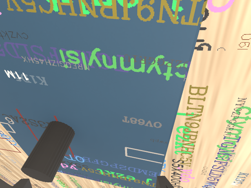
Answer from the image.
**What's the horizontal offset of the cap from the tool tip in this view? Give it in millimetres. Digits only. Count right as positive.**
-26

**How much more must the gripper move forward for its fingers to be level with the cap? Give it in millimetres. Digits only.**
17

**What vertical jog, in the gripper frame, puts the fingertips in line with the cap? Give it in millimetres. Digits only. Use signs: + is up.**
+5

